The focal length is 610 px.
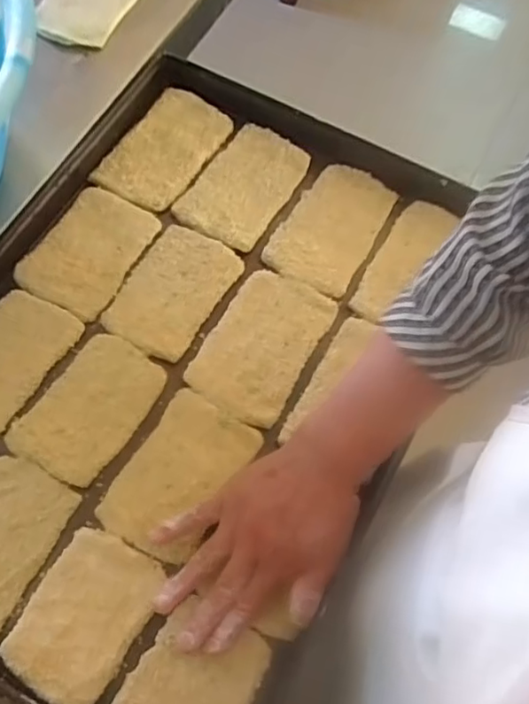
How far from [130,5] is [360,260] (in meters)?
0.372

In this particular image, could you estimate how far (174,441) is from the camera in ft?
1.680

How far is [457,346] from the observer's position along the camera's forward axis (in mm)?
422

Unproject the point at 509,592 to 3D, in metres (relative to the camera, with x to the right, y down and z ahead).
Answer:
(0.104, 0.109, 0.270)

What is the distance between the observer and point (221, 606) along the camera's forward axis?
435mm

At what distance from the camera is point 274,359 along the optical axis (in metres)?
0.569

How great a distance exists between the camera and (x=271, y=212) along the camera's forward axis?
651mm

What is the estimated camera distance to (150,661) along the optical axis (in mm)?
424

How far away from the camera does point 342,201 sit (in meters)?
0.667

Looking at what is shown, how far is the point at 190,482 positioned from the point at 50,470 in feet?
0.393

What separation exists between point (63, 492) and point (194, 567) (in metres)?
0.132

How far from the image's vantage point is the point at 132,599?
17.39 inches

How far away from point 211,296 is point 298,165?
18.8 centimetres

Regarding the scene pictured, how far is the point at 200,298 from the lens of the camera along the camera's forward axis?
589 millimetres

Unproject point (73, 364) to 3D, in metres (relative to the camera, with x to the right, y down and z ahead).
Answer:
(-0.178, 0.017, 0.537)

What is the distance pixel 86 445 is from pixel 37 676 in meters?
0.190

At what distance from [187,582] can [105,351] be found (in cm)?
22.6

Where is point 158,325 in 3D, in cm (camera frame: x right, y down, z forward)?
(-10.6, -1.7, 57.3)
